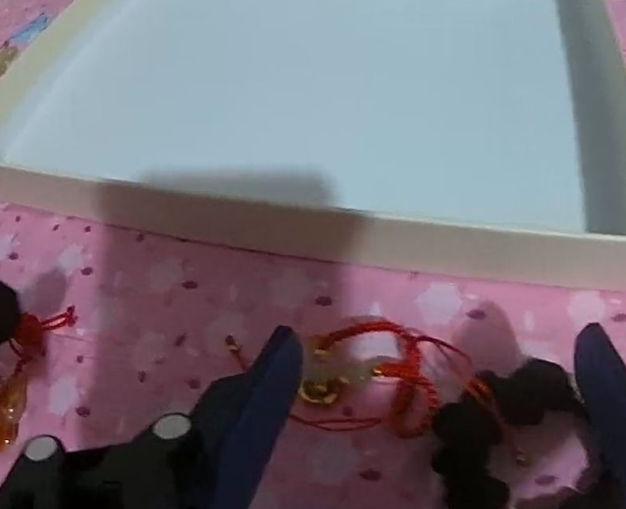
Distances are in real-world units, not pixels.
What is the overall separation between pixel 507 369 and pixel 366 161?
0.103 metres

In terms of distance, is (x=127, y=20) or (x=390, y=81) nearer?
(x=390, y=81)

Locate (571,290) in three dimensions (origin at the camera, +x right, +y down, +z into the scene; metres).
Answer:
(0.091, 0.014, 0.156)

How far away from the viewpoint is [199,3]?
30.1 centimetres

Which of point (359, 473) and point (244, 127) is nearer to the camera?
point (359, 473)

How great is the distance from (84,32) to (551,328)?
1.091 feet

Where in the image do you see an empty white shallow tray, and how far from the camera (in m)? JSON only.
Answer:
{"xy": [292, 207], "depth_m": 0.153}

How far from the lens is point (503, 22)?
244 mm

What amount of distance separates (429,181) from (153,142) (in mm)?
136

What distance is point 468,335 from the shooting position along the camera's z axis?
0.156m

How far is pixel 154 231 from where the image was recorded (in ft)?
0.641

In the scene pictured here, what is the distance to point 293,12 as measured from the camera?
27.5cm

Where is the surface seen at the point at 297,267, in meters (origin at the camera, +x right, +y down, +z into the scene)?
(-0.006, 0.005, 0.181)

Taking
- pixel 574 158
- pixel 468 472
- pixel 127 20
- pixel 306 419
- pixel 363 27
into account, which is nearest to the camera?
pixel 468 472

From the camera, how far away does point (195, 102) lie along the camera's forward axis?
0.241 metres

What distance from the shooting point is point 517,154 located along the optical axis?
19.1cm

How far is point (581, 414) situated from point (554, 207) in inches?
3.33

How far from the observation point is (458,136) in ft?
0.660

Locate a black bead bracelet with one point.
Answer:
(498, 473)
